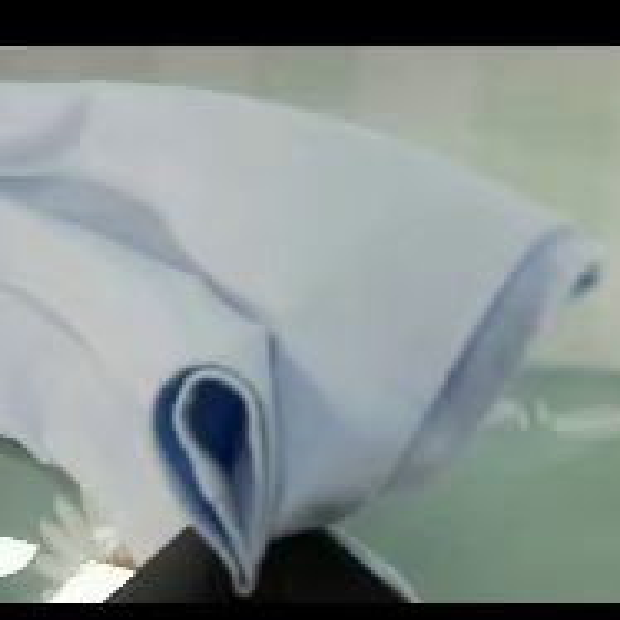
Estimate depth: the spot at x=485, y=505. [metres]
around 0.273 m

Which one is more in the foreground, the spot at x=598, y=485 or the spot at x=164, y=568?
the spot at x=164, y=568

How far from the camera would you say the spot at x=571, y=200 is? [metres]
around 0.246 m

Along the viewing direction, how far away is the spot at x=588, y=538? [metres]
around 0.259 m

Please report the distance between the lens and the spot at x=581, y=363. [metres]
around 0.253 m

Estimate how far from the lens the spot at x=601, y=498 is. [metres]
around 0.256 m

